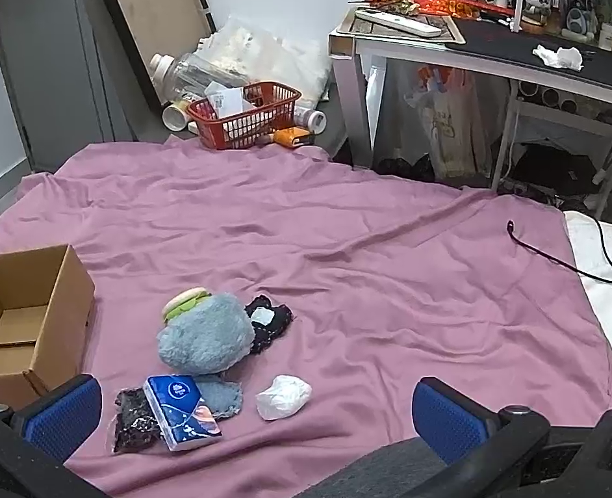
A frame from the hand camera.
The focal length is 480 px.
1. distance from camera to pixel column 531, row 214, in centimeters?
Pixel column 531, row 214 appears at a camera distance of 68.4 cm.
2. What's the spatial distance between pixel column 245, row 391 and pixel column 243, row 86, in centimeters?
A string stretched from pixel column 245, row 391 to pixel column 243, row 86 would measure 71.6 cm.
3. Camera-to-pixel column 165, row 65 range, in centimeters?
From the lens, pixel column 165, row 65 is about 93.8 cm away.
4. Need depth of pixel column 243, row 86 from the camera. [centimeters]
Along the camera's viewing axis, pixel column 243, row 86 is 98.2 cm out.
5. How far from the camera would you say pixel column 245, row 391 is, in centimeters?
Pixel column 245, row 391 lies at roughly 45.9 cm from the camera.
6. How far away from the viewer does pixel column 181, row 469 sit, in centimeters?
Pixel column 181, row 469 lies at roughly 38.1 cm from the camera.
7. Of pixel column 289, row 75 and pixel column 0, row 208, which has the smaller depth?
Comparing pixel column 289, row 75 with pixel column 0, row 208, the nearer to the camera is pixel column 289, row 75.
